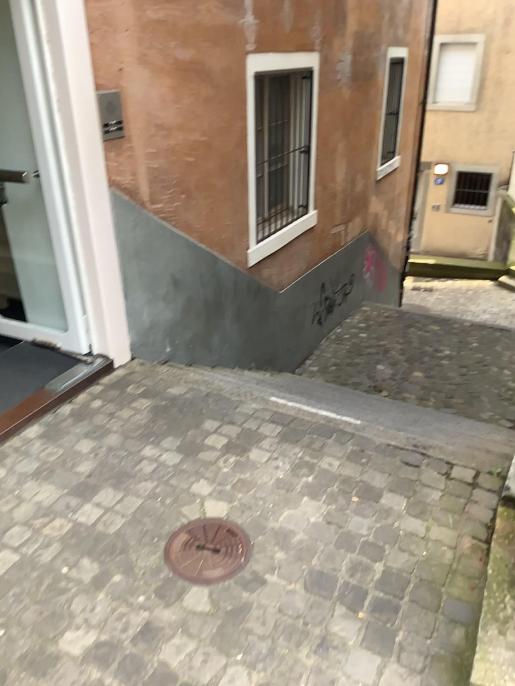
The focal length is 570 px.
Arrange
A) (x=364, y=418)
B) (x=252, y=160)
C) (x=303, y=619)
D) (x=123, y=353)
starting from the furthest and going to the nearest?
1. (x=252, y=160)
2. (x=364, y=418)
3. (x=123, y=353)
4. (x=303, y=619)

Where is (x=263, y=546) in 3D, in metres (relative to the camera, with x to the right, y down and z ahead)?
(0.02, 0.75, 2.01)

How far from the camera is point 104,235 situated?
2928mm

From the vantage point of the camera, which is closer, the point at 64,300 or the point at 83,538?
the point at 83,538

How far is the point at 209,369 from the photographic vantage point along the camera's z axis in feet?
11.5

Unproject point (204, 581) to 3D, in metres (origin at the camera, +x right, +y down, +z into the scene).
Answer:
(-0.17, 0.81, 1.87)

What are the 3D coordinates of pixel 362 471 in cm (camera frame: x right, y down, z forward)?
(45, 58, 242)

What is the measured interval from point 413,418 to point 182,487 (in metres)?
1.95

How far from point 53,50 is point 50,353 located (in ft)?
5.13

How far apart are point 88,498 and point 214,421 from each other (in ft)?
2.46

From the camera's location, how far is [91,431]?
2.67 meters

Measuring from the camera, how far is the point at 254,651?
5.38ft

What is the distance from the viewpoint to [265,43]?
4230mm

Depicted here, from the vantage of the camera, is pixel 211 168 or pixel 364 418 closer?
pixel 364 418

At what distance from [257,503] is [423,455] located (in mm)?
837

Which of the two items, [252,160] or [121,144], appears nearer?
[121,144]

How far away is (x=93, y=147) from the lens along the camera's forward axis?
2.76 m

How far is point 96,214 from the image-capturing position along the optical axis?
2.87 meters

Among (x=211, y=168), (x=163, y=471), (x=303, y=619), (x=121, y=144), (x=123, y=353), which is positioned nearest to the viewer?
(x=303, y=619)

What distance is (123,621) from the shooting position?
5.67ft

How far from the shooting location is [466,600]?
5.91 feet

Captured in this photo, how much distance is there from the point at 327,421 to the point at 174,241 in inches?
60.9

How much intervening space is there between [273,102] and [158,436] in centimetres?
336
